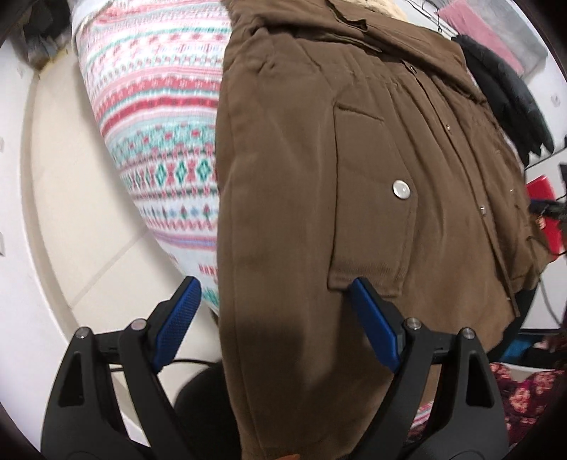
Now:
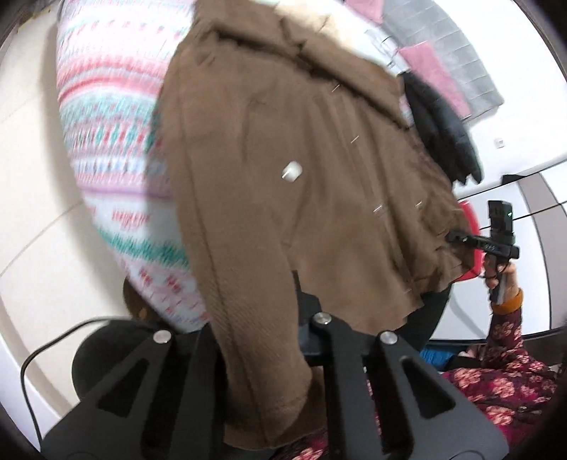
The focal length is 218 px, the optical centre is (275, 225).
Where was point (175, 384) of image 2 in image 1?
on the gripper
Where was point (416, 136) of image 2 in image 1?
[490, 109]
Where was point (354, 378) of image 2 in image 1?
on the gripper
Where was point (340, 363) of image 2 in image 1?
on the gripper
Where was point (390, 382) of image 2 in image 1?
on the gripper
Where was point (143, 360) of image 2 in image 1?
on the gripper
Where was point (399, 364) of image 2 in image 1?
on the gripper
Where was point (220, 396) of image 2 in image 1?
on the gripper
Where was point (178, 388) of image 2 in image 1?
on the gripper
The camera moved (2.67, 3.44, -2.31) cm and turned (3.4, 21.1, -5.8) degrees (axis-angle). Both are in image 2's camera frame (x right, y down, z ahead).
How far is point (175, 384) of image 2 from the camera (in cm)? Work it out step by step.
Match in image 1: it moves with the camera, so can't triangulate
Depth by eye: about 5.4 cm
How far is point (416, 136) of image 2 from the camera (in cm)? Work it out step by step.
Match in image 1: (490, 109)
Lens distortion: too large to triangulate
Depth by eye: about 47.4 cm
